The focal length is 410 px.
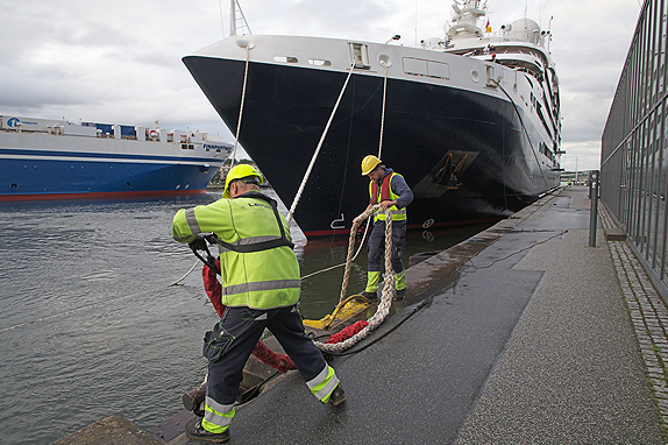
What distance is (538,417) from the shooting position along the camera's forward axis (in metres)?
2.30

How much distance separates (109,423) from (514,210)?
1718cm

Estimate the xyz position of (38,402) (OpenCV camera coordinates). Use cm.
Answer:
(-276, 168, 378)

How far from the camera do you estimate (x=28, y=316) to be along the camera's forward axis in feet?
20.8

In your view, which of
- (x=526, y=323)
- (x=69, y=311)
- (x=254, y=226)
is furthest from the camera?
(x=69, y=311)

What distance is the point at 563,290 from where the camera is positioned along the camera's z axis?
4732 mm

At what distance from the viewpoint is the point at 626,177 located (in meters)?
7.60

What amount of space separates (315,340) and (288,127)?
6.69 metres

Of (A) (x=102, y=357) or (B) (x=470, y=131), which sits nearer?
(A) (x=102, y=357)

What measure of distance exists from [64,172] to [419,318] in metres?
42.9

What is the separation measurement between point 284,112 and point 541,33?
21.5 m

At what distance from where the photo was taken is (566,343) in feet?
10.7

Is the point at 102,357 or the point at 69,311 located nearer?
the point at 102,357

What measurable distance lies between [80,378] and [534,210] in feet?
49.8

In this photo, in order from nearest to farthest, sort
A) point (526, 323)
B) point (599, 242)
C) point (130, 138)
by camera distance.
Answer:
point (526, 323) → point (599, 242) → point (130, 138)

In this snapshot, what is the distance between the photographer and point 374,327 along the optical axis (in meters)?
3.73

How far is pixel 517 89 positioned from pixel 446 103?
15.6ft

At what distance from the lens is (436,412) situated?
237 cm

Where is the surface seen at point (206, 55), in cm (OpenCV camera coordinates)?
(-262, -343, 840)

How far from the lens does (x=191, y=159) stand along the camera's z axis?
4614 centimetres

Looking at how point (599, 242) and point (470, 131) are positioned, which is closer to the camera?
point (599, 242)

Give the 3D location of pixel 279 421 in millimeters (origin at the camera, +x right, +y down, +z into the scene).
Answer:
(-313, 1145, 2351)

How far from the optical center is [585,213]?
14.3m
